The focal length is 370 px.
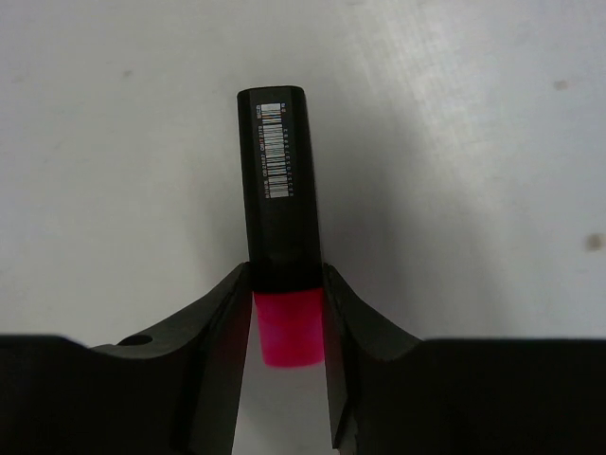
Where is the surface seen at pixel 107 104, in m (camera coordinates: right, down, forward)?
(-0.081, -0.053, 0.152)

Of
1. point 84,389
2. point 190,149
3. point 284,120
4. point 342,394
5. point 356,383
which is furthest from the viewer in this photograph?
point 190,149

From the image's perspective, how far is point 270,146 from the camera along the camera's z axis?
0.129 meters

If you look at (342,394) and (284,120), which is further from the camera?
(284,120)

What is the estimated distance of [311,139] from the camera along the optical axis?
0.458 feet

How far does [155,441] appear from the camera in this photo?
0.062 m

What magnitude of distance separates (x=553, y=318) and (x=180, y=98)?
0.546 feet

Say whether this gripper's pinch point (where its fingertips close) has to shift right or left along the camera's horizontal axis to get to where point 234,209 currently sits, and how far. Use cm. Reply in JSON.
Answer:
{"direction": "left", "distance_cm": 2.2}

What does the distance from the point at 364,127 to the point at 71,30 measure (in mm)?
124

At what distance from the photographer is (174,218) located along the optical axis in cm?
15.9

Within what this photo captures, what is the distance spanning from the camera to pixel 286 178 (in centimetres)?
13.1

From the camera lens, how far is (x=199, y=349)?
0.076m

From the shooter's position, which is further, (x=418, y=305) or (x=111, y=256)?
(x=111, y=256)

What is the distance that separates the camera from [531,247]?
0.134 meters

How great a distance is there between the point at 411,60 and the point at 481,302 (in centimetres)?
9.3

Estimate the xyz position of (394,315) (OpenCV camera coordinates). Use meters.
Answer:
(0.037, 0.033, 0.150)

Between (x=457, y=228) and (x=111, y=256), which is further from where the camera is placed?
(x=111, y=256)

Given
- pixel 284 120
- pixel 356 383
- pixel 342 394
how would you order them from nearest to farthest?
pixel 356 383 < pixel 342 394 < pixel 284 120

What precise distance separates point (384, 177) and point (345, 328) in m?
0.070

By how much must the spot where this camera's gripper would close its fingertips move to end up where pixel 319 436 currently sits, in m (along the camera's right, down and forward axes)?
(0.014, 0.078, 0.022)

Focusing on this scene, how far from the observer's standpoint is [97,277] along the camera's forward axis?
174 mm

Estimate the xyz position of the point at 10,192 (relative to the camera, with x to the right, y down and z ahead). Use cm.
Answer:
(-13.7, -1.9, 17.2)

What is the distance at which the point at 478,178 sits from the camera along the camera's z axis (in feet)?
0.432

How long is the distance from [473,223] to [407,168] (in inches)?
1.25

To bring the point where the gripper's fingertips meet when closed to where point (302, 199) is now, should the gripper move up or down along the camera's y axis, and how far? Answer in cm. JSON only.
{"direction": "up", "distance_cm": 2.9}

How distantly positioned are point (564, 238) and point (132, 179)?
0.171 m

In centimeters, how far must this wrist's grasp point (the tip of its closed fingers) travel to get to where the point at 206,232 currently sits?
3.9
